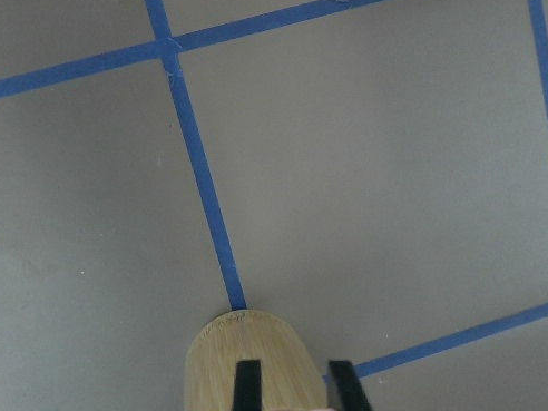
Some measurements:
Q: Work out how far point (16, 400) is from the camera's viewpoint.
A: 0.324 m
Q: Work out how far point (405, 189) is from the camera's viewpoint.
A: 0.347 m
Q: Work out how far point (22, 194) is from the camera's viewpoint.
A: 0.308 m
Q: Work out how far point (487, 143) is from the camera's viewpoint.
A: 0.351 m
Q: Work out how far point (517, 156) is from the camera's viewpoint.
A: 0.356 m
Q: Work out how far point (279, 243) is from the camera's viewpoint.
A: 0.338 m
